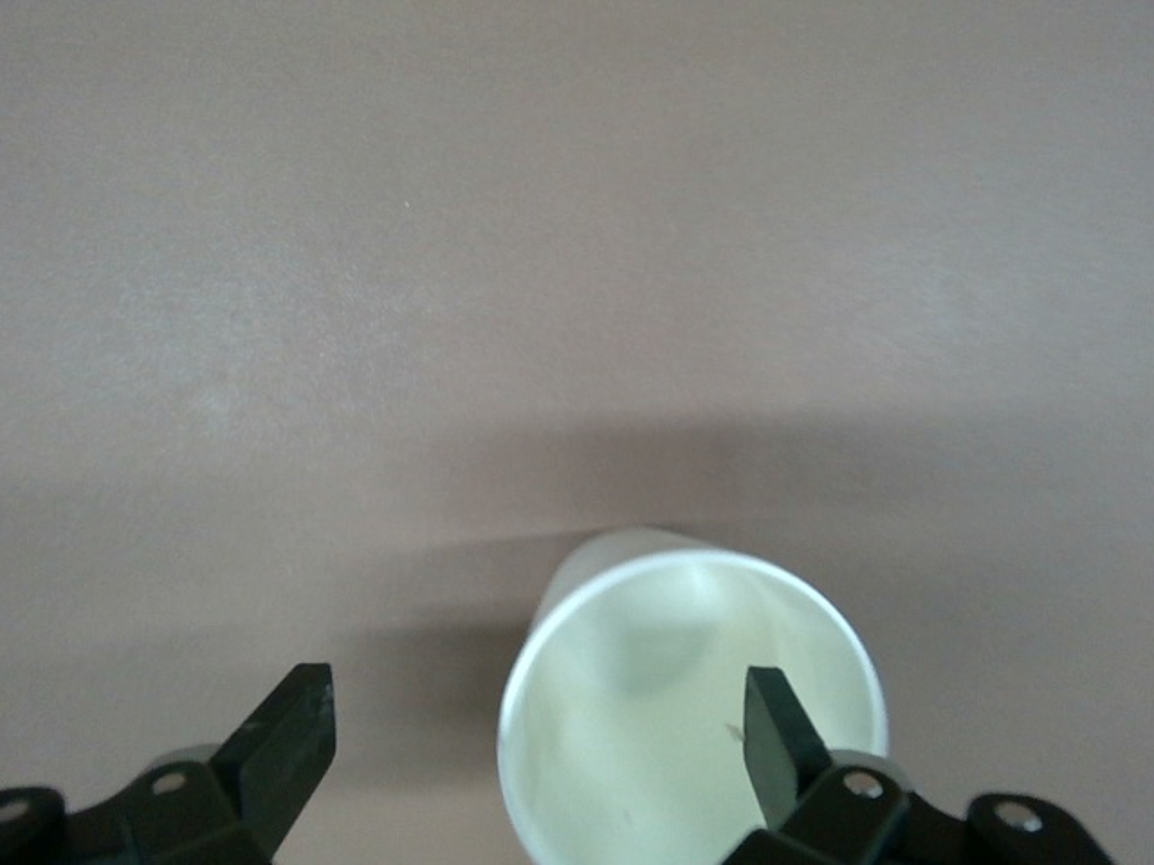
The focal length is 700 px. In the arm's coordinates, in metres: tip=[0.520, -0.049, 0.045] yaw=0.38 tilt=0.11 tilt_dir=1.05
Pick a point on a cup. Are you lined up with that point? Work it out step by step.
Cup: at (622, 707)
Going straight down, the gripper lands at: (538, 704)
Gap right in the picture ≈ 0.026 m
Gap up in the picture ≈ -0.020 m
Picture right, in the arm's axes = (cos(yaw), sin(yaw)) = (cos(0.38), sin(0.38)) = (0.929, 0.371)
Picture up, in the arm's axes = (-sin(yaw), cos(yaw)) = (-0.371, 0.929)
Move = gap right · picture right + gap up · picture up = 0.026 · (0.929, 0.371) + (-0.020) · (-0.371, 0.929) = (0.032, -0.009) m
Goal = tip + move = (0.520, -0.049) + (0.032, -0.009) = (0.552, -0.058) m
Distance to move = √(0.032² + (-0.009)²) = 0.033 m
Lined up (within 0.02 m)? 0.033 ≥ 0.02, so no
